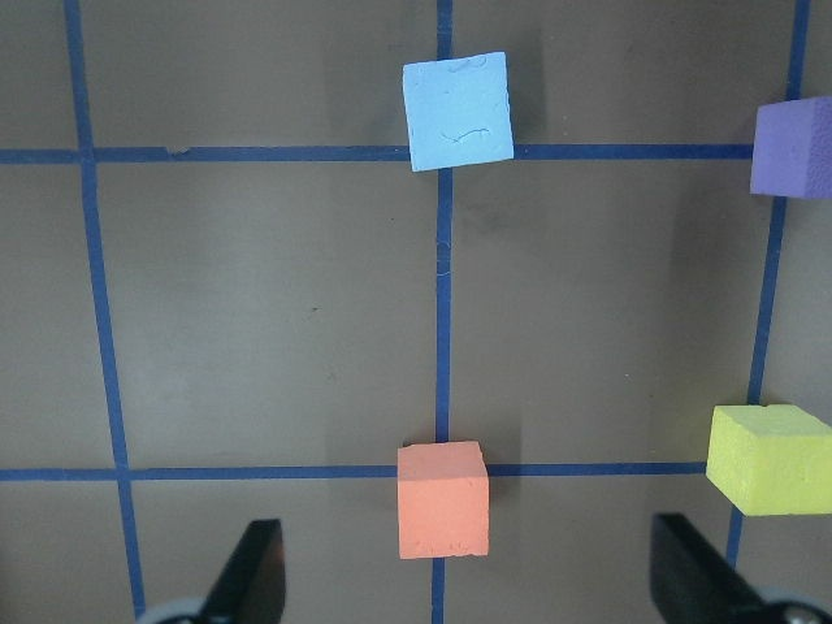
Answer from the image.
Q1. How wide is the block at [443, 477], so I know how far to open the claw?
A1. 59 millimetres.

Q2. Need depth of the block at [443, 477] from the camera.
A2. 401 millimetres.

